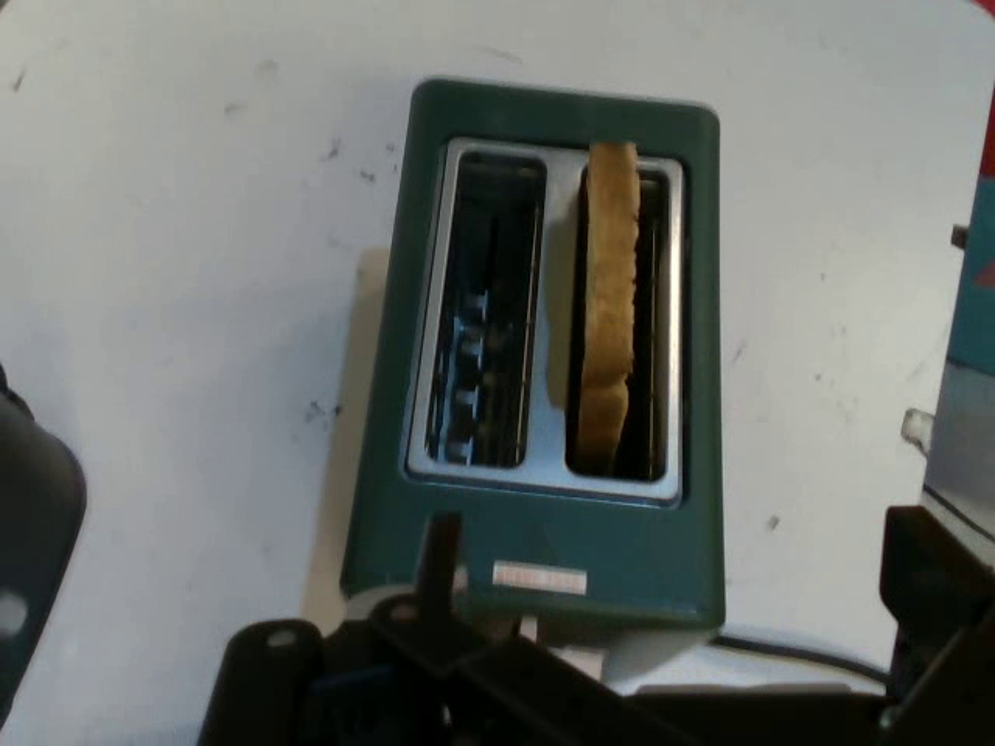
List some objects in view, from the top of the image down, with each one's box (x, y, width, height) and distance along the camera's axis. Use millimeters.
1. green toaster: [340, 79, 384, 561], 415 mm
2. bread slice: [574, 143, 65, 331], 308 mm

